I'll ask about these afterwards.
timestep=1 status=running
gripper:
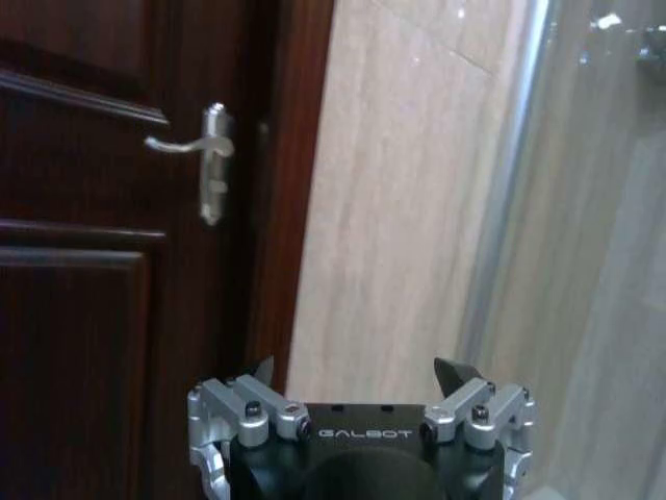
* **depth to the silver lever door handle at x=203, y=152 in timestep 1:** 56.5cm.
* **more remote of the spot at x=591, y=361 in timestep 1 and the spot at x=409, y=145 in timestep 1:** The spot at x=591, y=361 in timestep 1.
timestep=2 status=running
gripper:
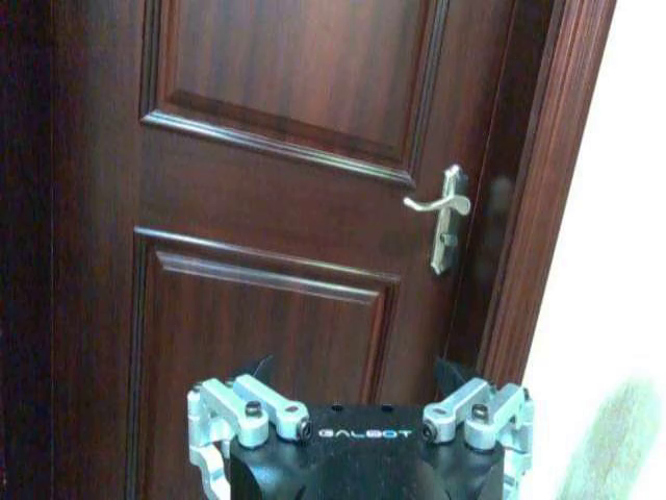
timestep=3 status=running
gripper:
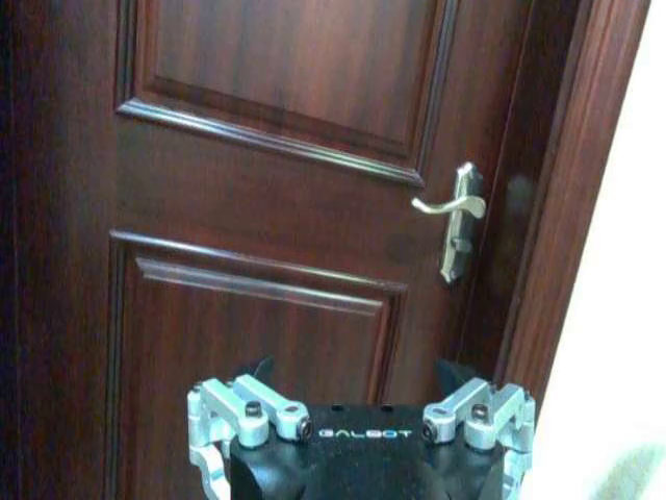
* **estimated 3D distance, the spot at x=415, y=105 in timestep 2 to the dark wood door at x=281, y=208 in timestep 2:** 26.7cm.
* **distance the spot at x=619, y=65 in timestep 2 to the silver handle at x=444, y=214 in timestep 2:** 30.4cm.
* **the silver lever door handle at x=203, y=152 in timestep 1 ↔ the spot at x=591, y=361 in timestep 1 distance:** 150.1cm.
